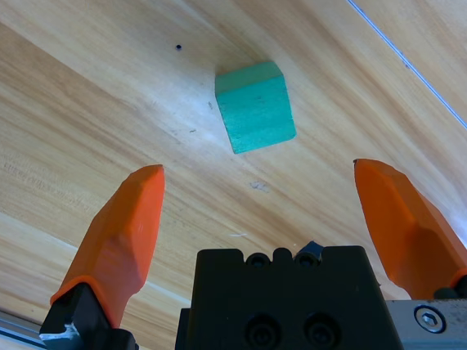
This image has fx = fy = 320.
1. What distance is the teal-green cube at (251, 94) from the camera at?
181 mm
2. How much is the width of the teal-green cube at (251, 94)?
40 mm
